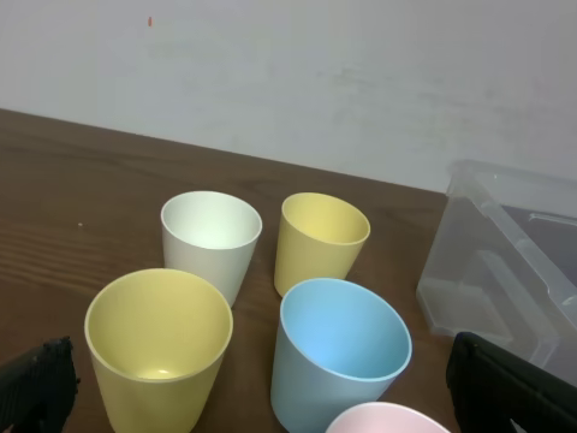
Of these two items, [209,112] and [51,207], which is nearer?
[51,207]

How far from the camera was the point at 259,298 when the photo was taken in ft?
1.15

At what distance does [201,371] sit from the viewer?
18.1 centimetres

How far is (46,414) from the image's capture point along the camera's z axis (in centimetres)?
7.8

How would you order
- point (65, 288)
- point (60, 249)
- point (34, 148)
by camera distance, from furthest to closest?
point (34, 148) → point (60, 249) → point (65, 288)

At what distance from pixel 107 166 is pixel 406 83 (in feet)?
1.35

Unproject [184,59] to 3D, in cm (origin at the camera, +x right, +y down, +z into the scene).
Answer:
(-14.3, -21.5, 52.3)

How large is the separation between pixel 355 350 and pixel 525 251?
0.398ft

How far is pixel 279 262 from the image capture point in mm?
344

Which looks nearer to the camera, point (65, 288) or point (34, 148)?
point (65, 288)

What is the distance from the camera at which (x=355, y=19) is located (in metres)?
0.49

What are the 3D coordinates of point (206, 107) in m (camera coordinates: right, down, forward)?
(-0.120, -0.158, 0.558)

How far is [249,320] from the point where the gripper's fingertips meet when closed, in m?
0.24

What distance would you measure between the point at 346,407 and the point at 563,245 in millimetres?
309

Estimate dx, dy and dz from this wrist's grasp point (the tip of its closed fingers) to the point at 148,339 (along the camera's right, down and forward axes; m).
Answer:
(-0.082, 0.047, 0.152)

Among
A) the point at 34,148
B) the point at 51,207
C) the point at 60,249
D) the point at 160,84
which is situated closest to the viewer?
the point at 60,249

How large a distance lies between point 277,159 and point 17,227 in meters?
0.36

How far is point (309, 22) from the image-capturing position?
497 mm

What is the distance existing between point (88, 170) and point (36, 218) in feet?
0.38

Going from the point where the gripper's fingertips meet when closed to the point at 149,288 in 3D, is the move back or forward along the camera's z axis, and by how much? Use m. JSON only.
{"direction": "forward", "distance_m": 0.137}

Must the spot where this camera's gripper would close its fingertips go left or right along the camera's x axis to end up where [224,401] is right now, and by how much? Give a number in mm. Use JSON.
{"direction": "left", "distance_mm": 34}

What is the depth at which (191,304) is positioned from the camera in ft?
0.78

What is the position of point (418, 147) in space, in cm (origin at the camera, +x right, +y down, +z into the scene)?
(18.7, -10.0, 58.3)

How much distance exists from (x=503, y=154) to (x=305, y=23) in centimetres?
33.7

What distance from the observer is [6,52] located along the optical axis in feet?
1.71

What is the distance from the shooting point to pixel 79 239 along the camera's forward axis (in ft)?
1.18

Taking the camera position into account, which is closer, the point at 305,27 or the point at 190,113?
the point at 305,27
